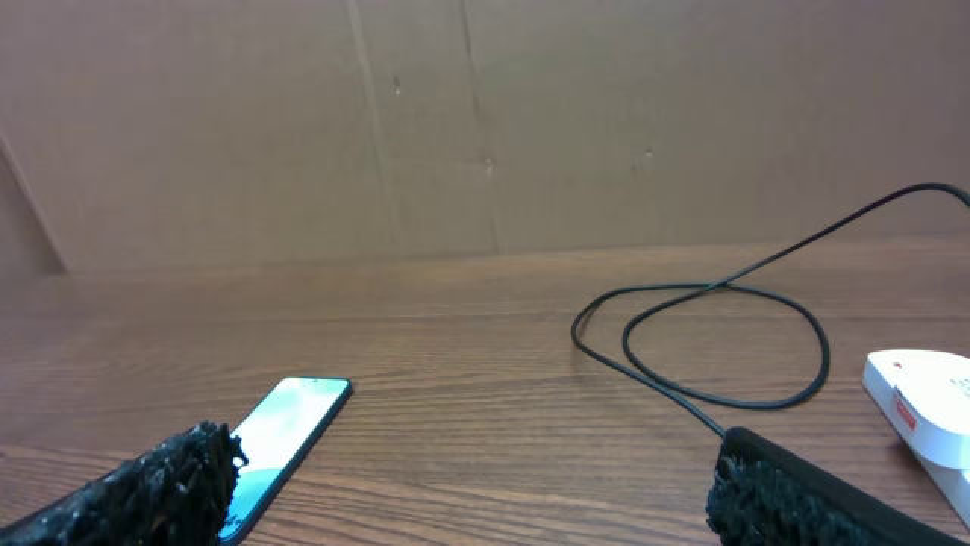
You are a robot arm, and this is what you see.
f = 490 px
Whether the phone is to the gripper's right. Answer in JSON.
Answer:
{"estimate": false}
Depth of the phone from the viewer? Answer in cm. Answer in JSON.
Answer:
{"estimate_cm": 39}
